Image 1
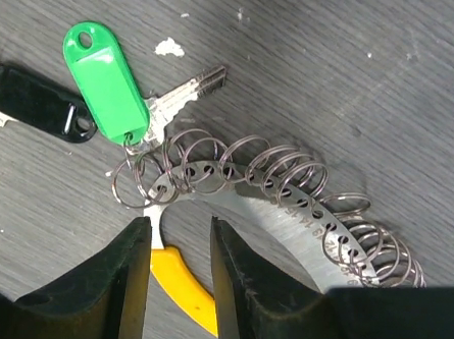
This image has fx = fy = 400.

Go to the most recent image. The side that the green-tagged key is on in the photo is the left.
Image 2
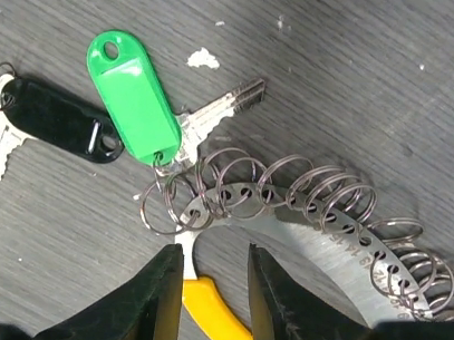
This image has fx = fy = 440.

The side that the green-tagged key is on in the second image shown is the left.
